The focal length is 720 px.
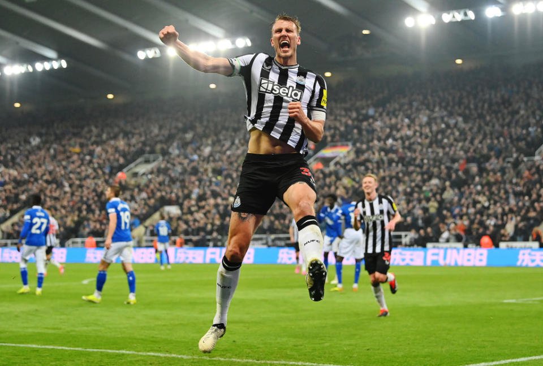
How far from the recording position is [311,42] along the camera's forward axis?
3722 cm

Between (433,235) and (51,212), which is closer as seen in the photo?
(433,235)

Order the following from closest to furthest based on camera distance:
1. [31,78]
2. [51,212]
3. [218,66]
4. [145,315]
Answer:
[218,66], [145,315], [51,212], [31,78]

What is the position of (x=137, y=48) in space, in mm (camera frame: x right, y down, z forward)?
(-7396, -7458, 39531)

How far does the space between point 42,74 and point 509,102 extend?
28.7m

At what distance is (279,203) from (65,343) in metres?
25.4

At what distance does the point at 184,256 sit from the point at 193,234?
1918 mm

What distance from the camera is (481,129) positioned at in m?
34.5

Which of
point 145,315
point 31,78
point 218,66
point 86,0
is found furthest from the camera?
point 31,78

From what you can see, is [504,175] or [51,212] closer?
[504,175]

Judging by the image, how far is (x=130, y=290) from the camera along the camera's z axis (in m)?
14.1

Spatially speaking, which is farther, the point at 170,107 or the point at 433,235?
the point at 170,107

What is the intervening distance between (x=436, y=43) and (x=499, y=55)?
4.22 metres

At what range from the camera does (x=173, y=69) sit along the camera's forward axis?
43.4 metres

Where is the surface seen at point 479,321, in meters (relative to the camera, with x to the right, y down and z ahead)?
(3.18, 2.12, 10.94)

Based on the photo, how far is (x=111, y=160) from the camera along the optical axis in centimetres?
4419

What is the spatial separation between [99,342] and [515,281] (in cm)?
1339

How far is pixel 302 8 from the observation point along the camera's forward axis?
3119 centimetres

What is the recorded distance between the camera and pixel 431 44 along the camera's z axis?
3766 cm

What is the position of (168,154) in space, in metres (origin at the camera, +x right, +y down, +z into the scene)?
(-6.18, -1.72, 43.03)

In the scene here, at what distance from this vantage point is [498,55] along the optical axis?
128ft

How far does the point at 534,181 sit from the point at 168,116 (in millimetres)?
24200

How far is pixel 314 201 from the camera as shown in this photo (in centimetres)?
557
